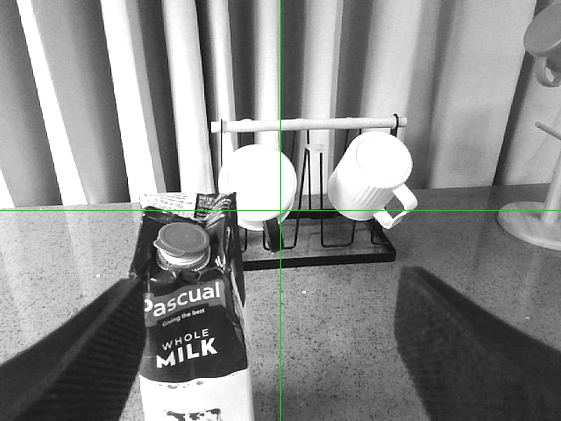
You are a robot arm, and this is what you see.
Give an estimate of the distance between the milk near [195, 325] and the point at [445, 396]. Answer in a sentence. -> The straight-line distance between the milk near [195, 325] and the point at [445, 396] is 193 mm.
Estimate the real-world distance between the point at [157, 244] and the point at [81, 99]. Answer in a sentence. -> Between the point at [157, 244] and the point at [81, 99], the distance is 490 mm.
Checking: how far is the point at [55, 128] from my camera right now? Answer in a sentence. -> The camera is separated from the point at [55, 128] by 643 mm.
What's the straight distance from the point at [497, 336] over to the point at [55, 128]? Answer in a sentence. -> The distance from the point at [497, 336] to the point at [55, 128] is 686 mm.
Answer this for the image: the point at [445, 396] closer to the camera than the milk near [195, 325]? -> yes
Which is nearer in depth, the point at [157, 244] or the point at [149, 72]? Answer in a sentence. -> Comparing how far the point at [157, 244] and the point at [149, 72] are from the camera, the nearer is the point at [157, 244].
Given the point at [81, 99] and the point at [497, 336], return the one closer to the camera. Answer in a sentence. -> Comparing the point at [81, 99] with the point at [497, 336], the nearer to the camera is the point at [497, 336].
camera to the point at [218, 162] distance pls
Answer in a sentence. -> The range from the camera to the point at [218, 162] is 703 mm.
